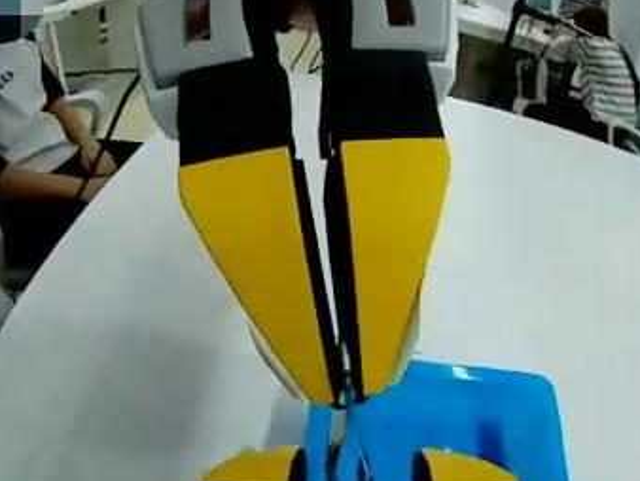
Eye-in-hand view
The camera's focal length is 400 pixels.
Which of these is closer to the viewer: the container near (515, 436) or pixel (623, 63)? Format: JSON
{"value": "container near (515, 436)"}
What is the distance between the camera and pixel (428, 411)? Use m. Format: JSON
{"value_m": 0.20}
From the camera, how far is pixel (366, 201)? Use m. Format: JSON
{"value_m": 0.07}
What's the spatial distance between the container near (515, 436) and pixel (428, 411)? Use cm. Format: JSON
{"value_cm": 5}
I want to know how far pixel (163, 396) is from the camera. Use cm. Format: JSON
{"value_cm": 21}
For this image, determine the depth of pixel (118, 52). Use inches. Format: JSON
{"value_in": 111}
